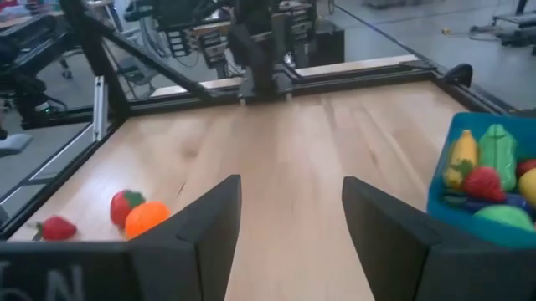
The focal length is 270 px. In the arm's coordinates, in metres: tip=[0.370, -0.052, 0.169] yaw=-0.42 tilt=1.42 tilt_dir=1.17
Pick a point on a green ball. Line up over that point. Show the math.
Green ball: at (507, 214)
Where the gripper would land: below the image
Offset right in the image ≈ 0.184 m
Offset up in the image ≈ 0.090 m
Image right, in the arm's axes = (cos(yaw), sin(yaw)) = (cos(-0.42), sin(-0.42)) = (0.913, -0.408)
Image up, in the arm's axes = (-sin(yaw), cos(yaw)) = (0.408, 0.913)
Move = offset right × image right + offset up × image up = 0.184 × (0.913, -0.408) + 0.090 × (0.408, 0.913) = (0.205, 0.007) m
Target = tip + move = (0.370, -0.052) + (0.205, 0.007) = (0.575, -0.045) m
Length of the move = √(0.205² + 0.007²) = 0.205 m
Already lined up (within 0.02 m)? 0.205 ≥ 0.02, so no
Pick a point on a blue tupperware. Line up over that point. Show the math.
Blue tupperware: at (508, 237)
Where the gripper would land: below the image
Offset right in the image ≈ 0.166 m
Offset up in the image ≈ 0.064 m
Image right, in the arm's axes = (cos(yaw), sin(yaw)) = (cos(-0.42), sin(-0.42)) = (0.913, -0.408)
Image up, in the arm's axes = (-sin(yaw), cos(yaw)) = (0.408, 0.913)
Move = offset right × image right + offset up × image up = 0.166 × (0.913, -0.408) + 0.064 × (0.408, 0.913) = (0.178, -0.009) m
Target = tip + move = (0.370, -0.052) + (0.178, -0.009) = (0.548, -0.061) m
Length of the move = √(0.178² + (-0.009)²) = 0.178 m
Already lined up (within 0.02 m)? 0.178 ≥ 0.02, so no
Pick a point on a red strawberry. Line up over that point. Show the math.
Red strawberry: at (56, 229)
Where the gripper would land: below the image
Offset right in the image ≈ -0.307 m
Offset up in the image ≈ 0.166 m
Image right, in the arm's axes = (cos(yaw), sin(yaw)) = (cos(-0.42), sin(-0.42)) = (0.913, -0.408)
Image up, in the arm's axes = (-sin(yaw), cos(yaw)) = (0.408, 0.913)
Move = offset right × image right + offset up × image up = -0.307 × (0.913, -0.408) + 0.166 × (0.408, 0.913) = (-0.213, 0.277) m
Target = tip + move = (0.370, -0.052) + (-0.213, 0.277) = (0.157, 0.225) m
Length of the move = √((-0.213)² + 0.277²) = 0.349 m
Already lined up (within 0.02 m)? 0.349 ≥ 0.02, so no
